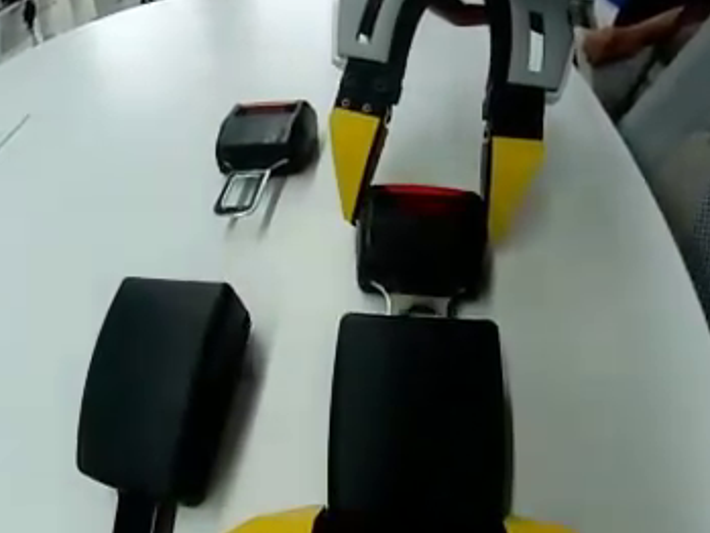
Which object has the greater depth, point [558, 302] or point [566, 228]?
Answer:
point [566, 228]
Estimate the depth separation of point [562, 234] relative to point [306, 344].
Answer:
3.1 cm
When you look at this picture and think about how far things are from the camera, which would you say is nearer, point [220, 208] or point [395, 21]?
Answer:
point [395, 21]
